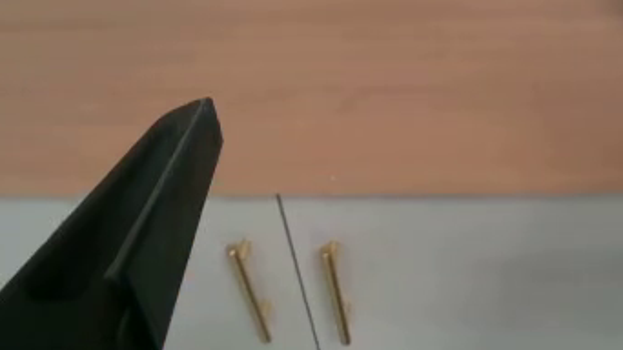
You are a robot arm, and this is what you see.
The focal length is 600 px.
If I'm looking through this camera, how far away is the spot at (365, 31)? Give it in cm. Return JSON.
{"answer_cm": 60.3}
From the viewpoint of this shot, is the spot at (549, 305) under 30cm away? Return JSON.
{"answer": false}
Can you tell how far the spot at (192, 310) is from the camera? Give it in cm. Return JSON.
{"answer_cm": 64.2}
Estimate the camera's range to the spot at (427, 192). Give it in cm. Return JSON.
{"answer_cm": 43.9}
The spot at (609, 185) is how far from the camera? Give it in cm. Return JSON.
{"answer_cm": 41.0}
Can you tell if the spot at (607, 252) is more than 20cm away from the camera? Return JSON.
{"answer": true}
